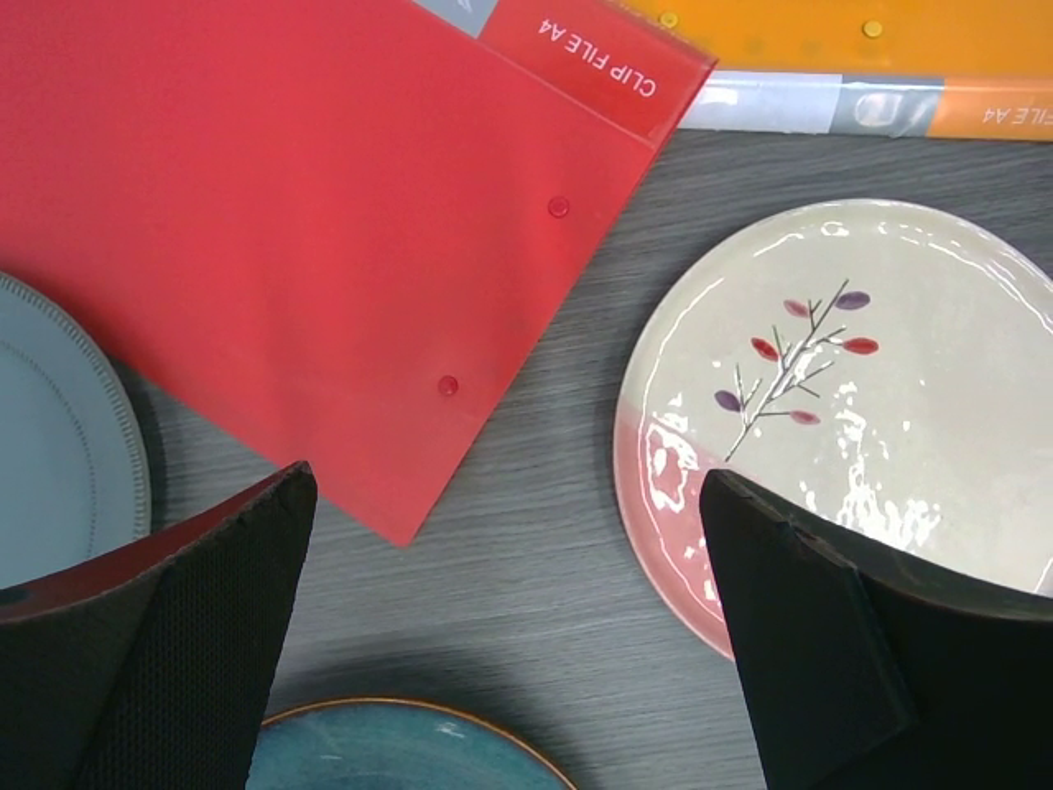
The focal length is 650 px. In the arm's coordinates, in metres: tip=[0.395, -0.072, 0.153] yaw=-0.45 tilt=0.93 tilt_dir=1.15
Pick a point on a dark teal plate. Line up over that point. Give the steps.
Dark teal plate: at (341, 744)
Going straight down, the gripper lands at: (530, 455)
Offset right in the image: about -0.078 m
Offset up in the image: about -0.117 m
Image right, in the arm's axes = (cos(yaw), sin(yaw)) = (cos(-0.45), sin(-0.45)) = (0.900, -0.435)
Image up, in the arm's axes = (-sin(yaw), cos(yaw)) = (0.435, 0.900)
Move = offset right * image right + offset up * image up = -0.078 * (0.900, -0.435) + (-0.117) * (0.435, 0.900) = (-0.121, -0.071) m
Goal = tip + move = (0.395, -0.072) + (-0.121, -0.071) = (0.274, -0.143) m
Distance to move = sqrt((-0.121)^2 + (-0.071)^2) = 0.140 m
Lined up before moving (within 0.02 m)? 0.140 >= 0.02, so no
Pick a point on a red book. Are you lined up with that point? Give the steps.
Red book: at (323, 213)
Going straight down, the gripper lands at: (530, 455)
Offset right in the image: about -0.088 m
Offset up in the image: about 0.105 m
Image right, in the arm's axes = (cos(yaw), sin(yaw)) = (cos(-0.45), sin(-0.45)) = (0.900, -0.435)
Image up, in the arm's axes = (-sin(yaw), cos(yaw)) = (0.435, 0.900)
Move = offset right * image right + offset up * image up = -0.088 * (0.900, -0.435) + 0.105 * (0.435, 0.900) = (-0.034, 0.133) m
Goal = tip + move = (0.395, -0.072) + (-0.034, 0.133) = (0.361, 0.061) m
Distance to move = sqrt((-0.034)^2 + 0.133^2) = 0.137 m
Lined up (within 0.02 m)? 0.137 >= 0.02, so no
